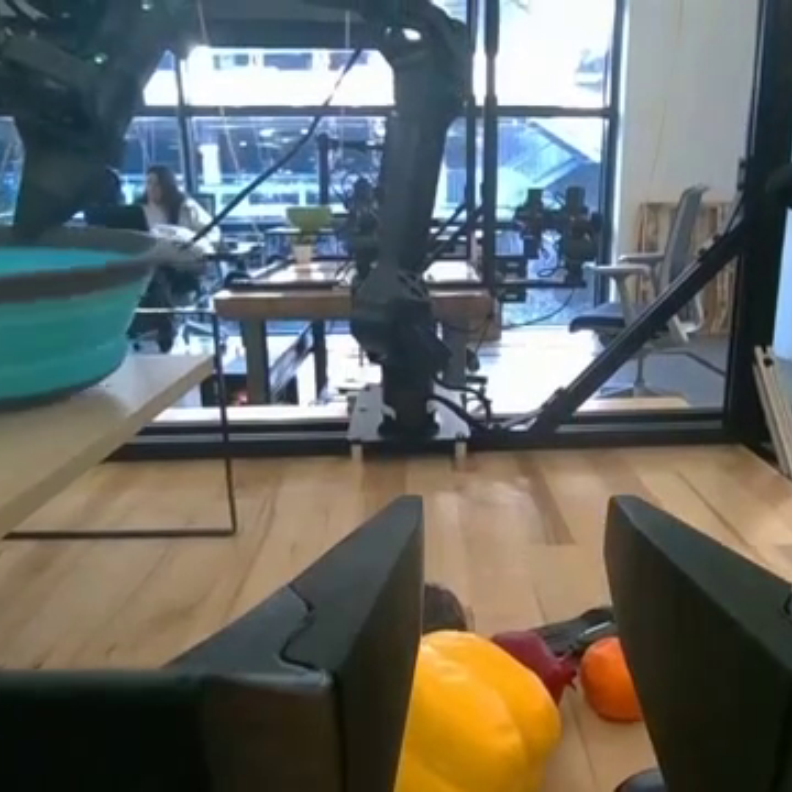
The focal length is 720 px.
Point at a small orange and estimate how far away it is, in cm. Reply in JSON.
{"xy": [606, 680], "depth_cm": 36.0}
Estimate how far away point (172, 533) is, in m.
0.57
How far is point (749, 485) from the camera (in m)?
0.66
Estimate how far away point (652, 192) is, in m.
3.80
